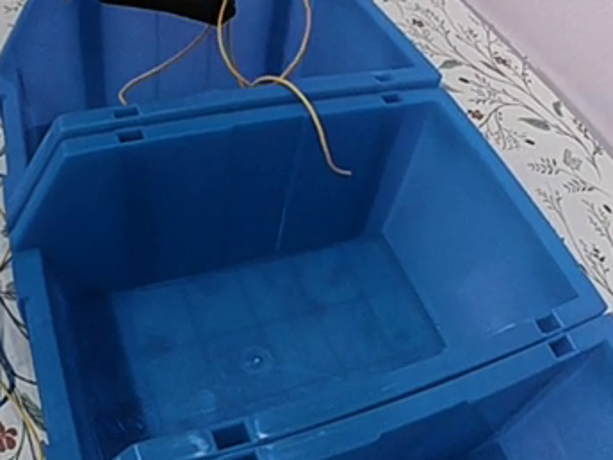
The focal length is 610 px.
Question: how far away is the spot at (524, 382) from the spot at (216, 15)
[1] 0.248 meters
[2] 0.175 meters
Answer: 1

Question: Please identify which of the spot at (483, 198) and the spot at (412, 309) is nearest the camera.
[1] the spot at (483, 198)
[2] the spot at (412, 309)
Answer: 1

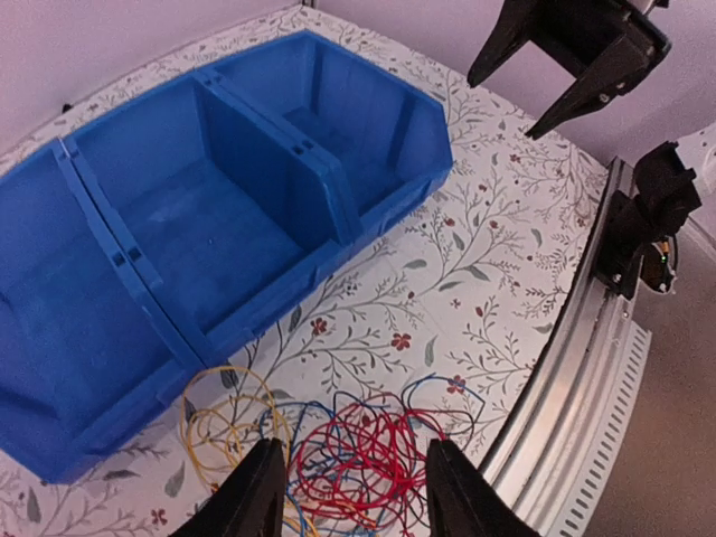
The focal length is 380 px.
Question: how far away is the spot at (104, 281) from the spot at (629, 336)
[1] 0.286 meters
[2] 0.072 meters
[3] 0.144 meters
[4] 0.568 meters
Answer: 4

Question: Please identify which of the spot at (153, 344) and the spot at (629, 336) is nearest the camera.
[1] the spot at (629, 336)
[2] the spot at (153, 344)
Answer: 2

